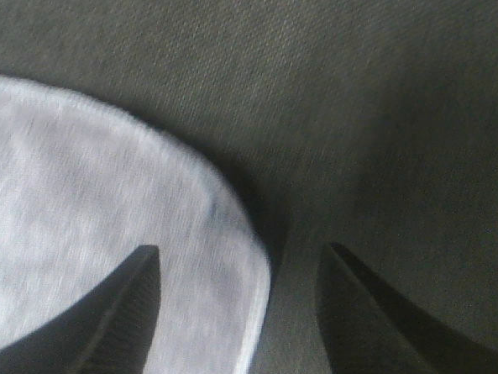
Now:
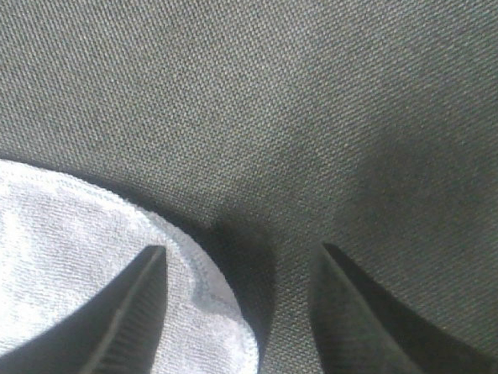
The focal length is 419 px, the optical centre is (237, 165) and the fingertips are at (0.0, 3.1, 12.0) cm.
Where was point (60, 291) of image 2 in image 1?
[70, 215]
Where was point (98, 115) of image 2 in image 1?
[105, 29]
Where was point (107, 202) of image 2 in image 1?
[117, 124]
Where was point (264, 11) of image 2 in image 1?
out of view
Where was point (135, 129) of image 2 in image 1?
[144, 45]
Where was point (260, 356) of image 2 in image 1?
[272, 276]
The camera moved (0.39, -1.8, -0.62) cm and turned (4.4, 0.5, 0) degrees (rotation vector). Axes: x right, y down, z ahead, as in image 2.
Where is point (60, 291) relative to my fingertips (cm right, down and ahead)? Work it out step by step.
Same point in image 1: (70, 215)
Lens distortion: small
Without the rotation = (70, 215) rotated by (-4.4, -0.5, 0) degrees = (64, 248)
Shift in y = 248 - 291 = -43 px
Pixels from centre = 248 - 165 = 83 px
Depth = (focal length * move down - pixels from centre * move ahead) / shift = (419 * (-1.8) - 83 * (-0.62)) / (-43) = (-754.2 - (-51.46)) / (-43) = -702.74 / (-43) = 16.3 cm
Right of the camera = (x - centre x) * depth / focal length = (60 - 237) * 16.3 / 419 = -6.9 cm
Down from the camera = (y - centre y) * depth / focal length = (291 - 165) * 16.3 / 419 = 4.9 cm
From the fingertips = (right, down, depth) - fingertips = (-6.9, 4.9, 16.3) - (0.0, 3.1, 12.0) = (-6.9, 1.8, 4.3) cm
If I closed now, would that point be between the fingertips? no
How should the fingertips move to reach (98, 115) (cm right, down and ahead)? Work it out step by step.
Same point in image 1: (105, 29)
Lens distortion: small
Without the rotation = (105, 29) rotated by (-4.4, -0.5, 0) degrees = (104, 63)
Shift in y = 63 - 115 = -52 px
Pixels from centre = 63 - 165 = -102 px
Depth = (focal length * move down - pixels from centre * move ahead) / shift = (419 * (-1.8) - (-102) * (-0.62)) / (-52) = (-754.2 - 63.24) / (-52) = -817.44 / (-52) = 15.7 cm
Right of the camera = (x - centre x) * depth / focal length = (98 - 237) * 15.7 / 419 = -5.2 cm
Down from the camera = (y - centre y) * depth / focal length = (115 - 165) * 15.7 / 419 = -1.9 cm
From the fingertips = (right, down, depth) - fingertips = (-5.2, -1.9, 15.7) - (0.0, 3.1, 12.0) = (-5.2, -5.0, 3.7) cm
If I closed now, would that point be between the fingertips? no
